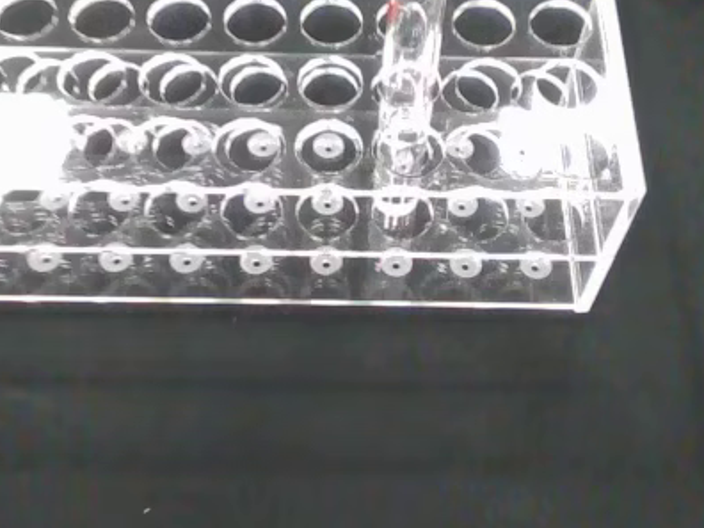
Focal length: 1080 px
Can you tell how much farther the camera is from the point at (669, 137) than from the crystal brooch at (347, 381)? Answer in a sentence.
I can't find the crystal brooch in this picture.
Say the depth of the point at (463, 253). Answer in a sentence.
Measured from the camera, the point at (463, 253) is 0.342 m away.
